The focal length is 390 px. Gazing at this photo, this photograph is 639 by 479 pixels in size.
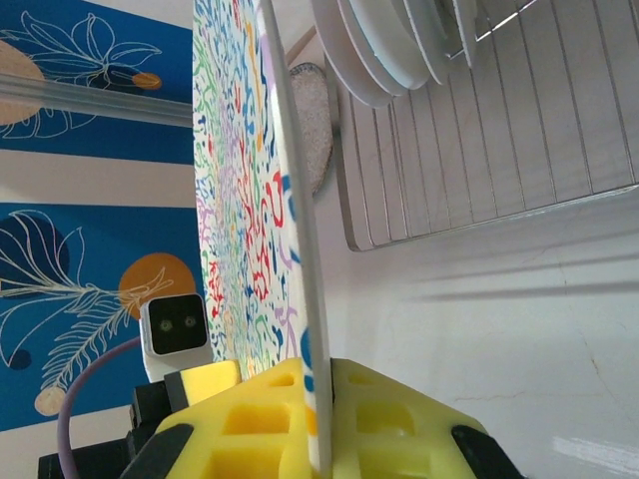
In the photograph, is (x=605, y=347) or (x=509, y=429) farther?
(x=509, y=429)

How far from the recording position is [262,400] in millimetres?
71

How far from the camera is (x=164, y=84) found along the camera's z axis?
85.8 centimetres

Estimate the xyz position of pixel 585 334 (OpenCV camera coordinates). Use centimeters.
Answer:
(24.1, 8.6, 35.0)

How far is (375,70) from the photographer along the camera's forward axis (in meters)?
0.40

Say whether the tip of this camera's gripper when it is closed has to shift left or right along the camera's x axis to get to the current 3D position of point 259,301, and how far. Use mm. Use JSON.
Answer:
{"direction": "left", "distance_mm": 24}

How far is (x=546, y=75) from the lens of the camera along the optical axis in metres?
0.36

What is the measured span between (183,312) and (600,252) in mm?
353

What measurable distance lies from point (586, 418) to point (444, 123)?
339 mm

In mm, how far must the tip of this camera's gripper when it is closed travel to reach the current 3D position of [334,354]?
621

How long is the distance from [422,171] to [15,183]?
2.521 ft

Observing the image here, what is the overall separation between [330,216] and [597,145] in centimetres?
42.7

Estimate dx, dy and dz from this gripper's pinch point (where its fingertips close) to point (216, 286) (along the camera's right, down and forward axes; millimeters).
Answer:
(-67, -3, 160)

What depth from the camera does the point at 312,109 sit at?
709 millimetres

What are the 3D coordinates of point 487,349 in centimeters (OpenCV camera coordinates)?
(18.9, 12.3, 43.4)

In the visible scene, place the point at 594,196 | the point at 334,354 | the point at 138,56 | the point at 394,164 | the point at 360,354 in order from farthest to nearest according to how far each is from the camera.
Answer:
1. the point at 138,56
2. the point at 334,354
3. the point at 360,354
4. the point at 394,164
5. the point at 594,196

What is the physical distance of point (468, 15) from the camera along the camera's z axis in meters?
0.29

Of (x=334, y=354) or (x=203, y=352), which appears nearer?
(x=203, y=352)

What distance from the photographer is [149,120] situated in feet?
3.00

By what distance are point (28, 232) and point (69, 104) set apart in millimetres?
283

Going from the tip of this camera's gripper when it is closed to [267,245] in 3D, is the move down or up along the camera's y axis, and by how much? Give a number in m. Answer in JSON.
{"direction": "up", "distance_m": 0.031}

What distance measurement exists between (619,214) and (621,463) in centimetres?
21.0

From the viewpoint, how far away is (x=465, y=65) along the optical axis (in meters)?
0.44

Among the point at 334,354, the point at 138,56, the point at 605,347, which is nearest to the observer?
the point at 605,347

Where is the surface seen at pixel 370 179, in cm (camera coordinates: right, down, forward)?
(8.2, -9.3, 60.5)

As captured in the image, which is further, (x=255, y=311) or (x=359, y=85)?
(x=359, y=85)

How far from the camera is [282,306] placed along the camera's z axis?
0.408 feet
